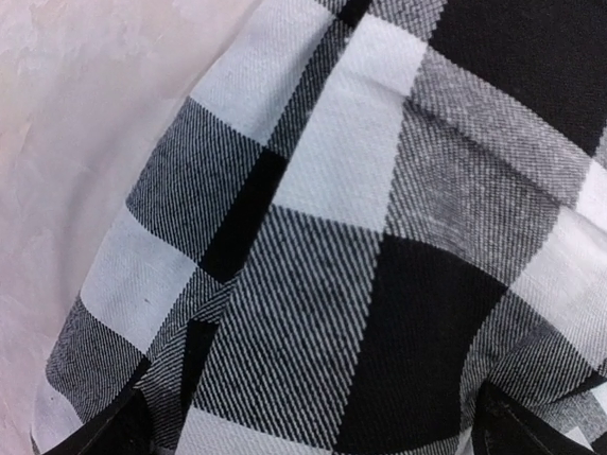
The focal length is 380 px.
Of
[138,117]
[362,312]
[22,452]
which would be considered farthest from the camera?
[22,452]

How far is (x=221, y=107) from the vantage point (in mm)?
89

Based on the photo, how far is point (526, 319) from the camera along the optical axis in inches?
3.07

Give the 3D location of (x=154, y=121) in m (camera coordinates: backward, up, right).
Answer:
(-0.105, 0.032, -0.045)

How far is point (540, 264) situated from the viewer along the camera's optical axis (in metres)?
0.075

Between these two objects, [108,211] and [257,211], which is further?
[108,211]

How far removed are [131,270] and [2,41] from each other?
0.125 meters

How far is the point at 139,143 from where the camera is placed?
0.348 feet

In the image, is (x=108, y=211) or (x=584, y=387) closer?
(x=584, y=387)

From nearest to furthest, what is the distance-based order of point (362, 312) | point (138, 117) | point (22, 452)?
point (362, 312) < point (138, 117) < point (22, 452)

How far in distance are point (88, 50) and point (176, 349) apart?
103 mm

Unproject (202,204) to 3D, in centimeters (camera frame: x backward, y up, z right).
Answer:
(-9.2, 0.6, -2.6)

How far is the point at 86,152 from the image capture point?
0.110 m

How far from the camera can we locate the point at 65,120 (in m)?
0.110

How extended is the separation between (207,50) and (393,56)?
0.184 ft

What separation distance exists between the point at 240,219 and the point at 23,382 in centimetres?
14.4

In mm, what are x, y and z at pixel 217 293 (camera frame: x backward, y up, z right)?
(-92, -17, -22)

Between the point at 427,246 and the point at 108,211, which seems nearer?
the point at 427,246

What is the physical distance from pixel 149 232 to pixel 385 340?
0.218 feet

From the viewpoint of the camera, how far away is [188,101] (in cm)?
9.3

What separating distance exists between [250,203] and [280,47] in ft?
0.128

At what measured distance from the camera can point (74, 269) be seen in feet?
0.382

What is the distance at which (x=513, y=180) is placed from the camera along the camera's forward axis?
0.074 metres
